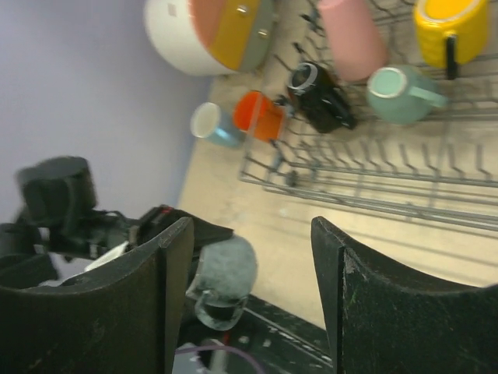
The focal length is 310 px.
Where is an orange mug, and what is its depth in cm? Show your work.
Pixel: (270, 114)
Edges: (237, 103), (280, 127)
Size in pixels = √((280 − 237)² + (127 − 103)²) = 49 px
True size ≈ 10.6 cm
Distance from the camera = focal length × true size / size in pixels = 310 × 10.6 / 49 = 67.1 cm
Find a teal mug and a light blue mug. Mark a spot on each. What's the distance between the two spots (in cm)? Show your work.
Teal mug: at (403, 95), depth ≈ 40.4 cm
Light blue mug: at (212, 125), depth ≈ 68.0 cm
Gap across the image ≈ 29.4 cm
Depth gap = 68.0 − 40.4 = 27.6 cm
Straight-line distance = √(gap across the image² + depth gap²) = √(29.4² + 27.6²) = 40.3 cm
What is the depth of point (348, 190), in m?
0.553
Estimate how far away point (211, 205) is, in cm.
76.3
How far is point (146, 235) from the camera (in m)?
0.337
